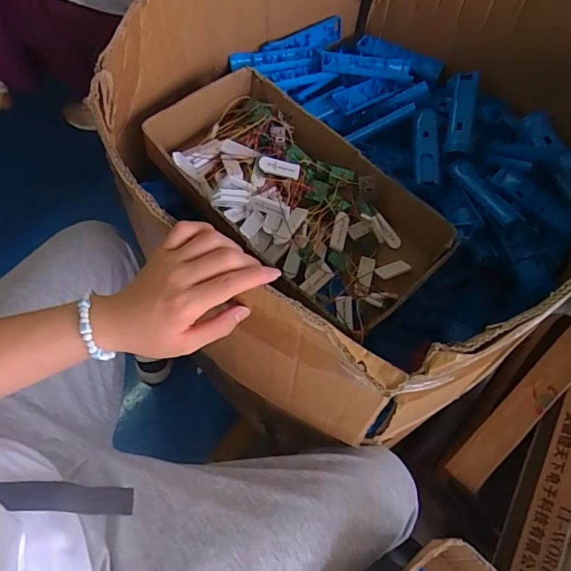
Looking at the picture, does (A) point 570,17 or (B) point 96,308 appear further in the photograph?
(A) point 570,17

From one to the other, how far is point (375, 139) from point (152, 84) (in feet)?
1.22

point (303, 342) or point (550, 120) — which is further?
point (550, 120)

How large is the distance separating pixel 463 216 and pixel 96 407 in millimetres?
593

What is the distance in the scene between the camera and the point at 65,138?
160.0cm

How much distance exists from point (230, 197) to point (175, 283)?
0.876ft

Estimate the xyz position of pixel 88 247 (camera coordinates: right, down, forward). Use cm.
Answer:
(-28.1, -5.5, 64.8)

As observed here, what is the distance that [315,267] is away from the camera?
0.60 metres

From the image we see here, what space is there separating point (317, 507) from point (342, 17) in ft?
2.60

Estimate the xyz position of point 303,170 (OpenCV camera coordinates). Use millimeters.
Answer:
(27, -169, 667)

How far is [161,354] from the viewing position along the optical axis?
382mm

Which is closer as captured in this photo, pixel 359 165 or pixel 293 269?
pixel 293 269

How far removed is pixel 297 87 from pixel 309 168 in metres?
0.20

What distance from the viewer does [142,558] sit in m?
0.41

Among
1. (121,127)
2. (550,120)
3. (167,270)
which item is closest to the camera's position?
(167,270)

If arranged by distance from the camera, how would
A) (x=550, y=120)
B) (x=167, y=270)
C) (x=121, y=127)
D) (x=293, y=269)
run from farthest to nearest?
(x=550, y=120) → (x=121, y=127) → (x=293, y=269) → (x=167, y=270)

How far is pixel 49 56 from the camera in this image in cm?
134.5

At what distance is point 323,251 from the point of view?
0.61 meters

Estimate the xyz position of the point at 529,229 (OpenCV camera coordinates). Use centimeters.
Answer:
(37.3, -8.6, 69.2)

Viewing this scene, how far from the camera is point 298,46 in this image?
0.81m

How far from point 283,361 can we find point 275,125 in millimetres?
404

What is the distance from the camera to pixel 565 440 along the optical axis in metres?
0.73

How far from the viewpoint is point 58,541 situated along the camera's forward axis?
1.182ft
